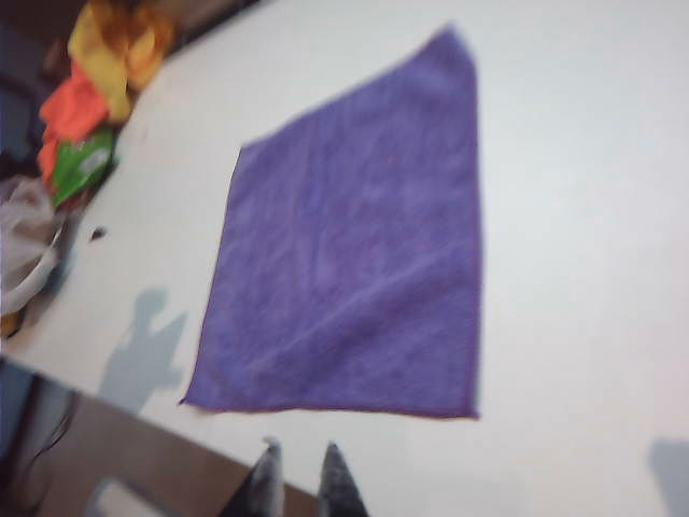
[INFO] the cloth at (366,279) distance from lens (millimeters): 358
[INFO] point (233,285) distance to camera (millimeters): 472
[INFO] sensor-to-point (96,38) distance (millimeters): 835
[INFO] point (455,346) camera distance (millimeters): 291
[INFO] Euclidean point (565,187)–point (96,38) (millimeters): 852
